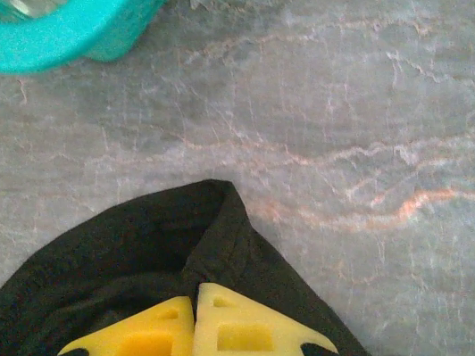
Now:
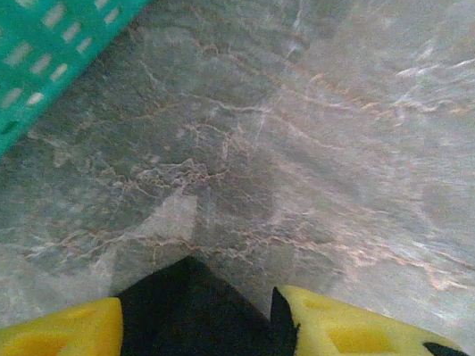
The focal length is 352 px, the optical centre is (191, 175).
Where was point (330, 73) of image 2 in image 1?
out of view
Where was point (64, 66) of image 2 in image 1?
out of view
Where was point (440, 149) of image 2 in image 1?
out of view
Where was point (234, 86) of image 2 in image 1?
out of view
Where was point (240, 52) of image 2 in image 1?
out of view
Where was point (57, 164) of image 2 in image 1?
[193, 7]
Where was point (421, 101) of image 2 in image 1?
out of view
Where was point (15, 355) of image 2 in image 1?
on the gripper
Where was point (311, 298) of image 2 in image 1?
on the gripper
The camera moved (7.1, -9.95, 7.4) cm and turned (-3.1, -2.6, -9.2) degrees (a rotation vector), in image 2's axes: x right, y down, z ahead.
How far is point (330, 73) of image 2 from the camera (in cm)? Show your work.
Same point in image 1: out of view, so can't triangulate
Depth ≈ 10.9 cm
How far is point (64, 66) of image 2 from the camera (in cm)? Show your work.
Same point in image 1: out of view, so can't triangulate
Depth ≈ 9.4 cm
